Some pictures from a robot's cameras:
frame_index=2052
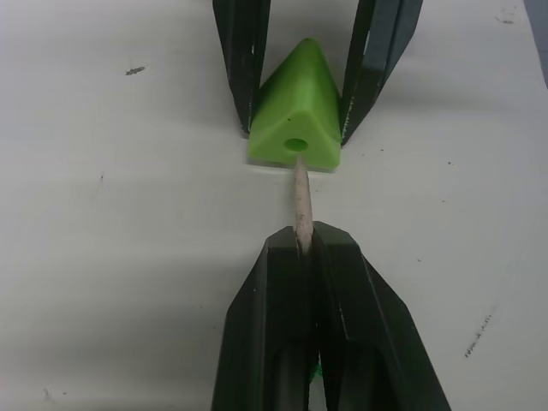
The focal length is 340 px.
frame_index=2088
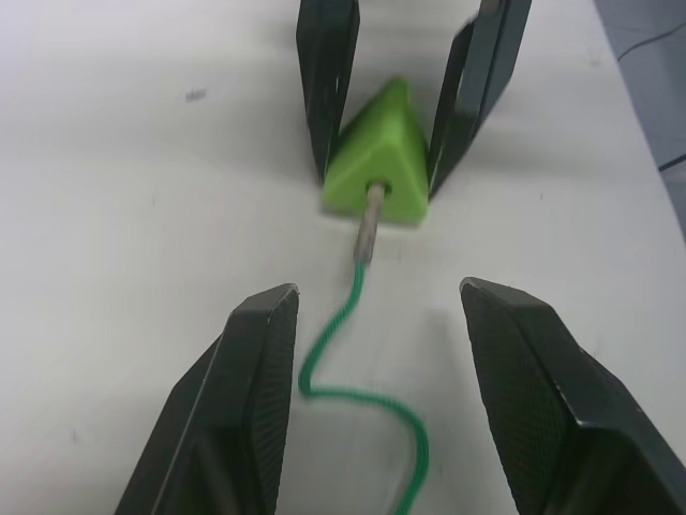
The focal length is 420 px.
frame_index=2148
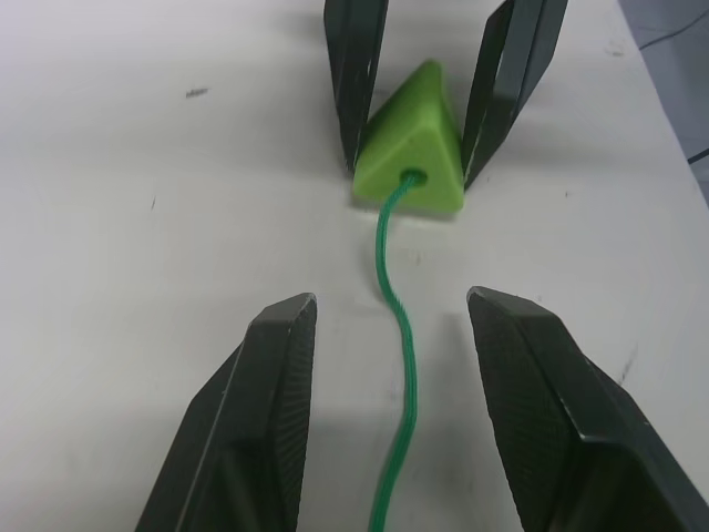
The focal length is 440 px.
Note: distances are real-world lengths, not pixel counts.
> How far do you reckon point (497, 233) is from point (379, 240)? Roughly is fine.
I'd say 3 cm.
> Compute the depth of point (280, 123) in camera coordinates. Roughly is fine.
Its depth is about 14 cm.
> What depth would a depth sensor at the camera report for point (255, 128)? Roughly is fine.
It's roughly 14 cm from the lens.
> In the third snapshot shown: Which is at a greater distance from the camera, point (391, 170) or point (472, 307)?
Point (391, 170) is further away.
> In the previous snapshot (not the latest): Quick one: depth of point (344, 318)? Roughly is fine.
The depth is 11 cm.
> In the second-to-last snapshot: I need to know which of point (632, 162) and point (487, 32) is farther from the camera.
Point (632, 162), it's more distant.
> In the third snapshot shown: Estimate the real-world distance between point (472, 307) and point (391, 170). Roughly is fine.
They're about 4 cm apart.
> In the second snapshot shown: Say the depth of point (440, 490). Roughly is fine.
Roughly 9 cm.
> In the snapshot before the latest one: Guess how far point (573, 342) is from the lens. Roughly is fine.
It's 7 cm away.
